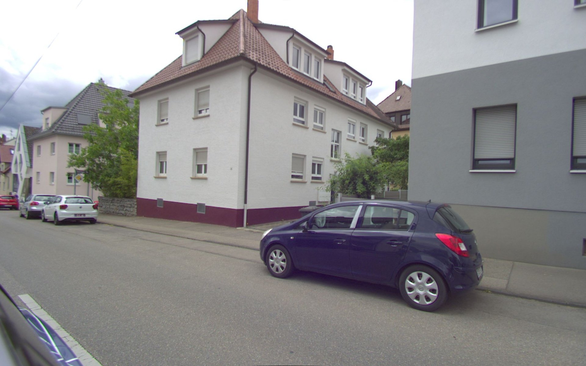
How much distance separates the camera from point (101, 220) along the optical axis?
56.4ft

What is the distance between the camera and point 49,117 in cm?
3222

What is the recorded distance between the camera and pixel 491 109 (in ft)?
23.6

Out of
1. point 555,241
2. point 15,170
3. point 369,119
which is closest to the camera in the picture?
point 555,241

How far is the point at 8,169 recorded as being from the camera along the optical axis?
4778 centimetres

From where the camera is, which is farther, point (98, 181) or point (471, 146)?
point (98, 181)

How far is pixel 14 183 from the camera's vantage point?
43707 mm

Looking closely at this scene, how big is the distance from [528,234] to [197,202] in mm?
12511

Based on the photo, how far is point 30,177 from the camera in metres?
39.4

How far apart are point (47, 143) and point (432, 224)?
3929 centimetres

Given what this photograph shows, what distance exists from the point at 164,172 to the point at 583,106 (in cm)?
1698

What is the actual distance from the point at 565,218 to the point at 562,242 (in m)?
0.47

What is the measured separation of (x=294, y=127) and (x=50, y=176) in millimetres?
29194

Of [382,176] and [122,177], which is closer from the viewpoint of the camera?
[382,176]

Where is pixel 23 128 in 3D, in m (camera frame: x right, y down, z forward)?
(-36.64, -7.21, 42.11)

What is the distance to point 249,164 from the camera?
13302mm

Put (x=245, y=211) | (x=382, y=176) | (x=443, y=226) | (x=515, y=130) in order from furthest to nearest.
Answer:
1. (x=245, y=211)
2. (x=382, y=176)
3. (x=515, y=130)
4. (x=443, y=226)

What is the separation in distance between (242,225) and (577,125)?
35.5 feet

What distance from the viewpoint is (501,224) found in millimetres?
6876

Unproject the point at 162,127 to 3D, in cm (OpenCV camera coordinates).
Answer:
(-700, -297, 1692)

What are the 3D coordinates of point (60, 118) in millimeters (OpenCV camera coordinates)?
(-23681, -6417, 31636)

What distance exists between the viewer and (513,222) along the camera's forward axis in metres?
6.69

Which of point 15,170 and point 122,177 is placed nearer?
point 122,177
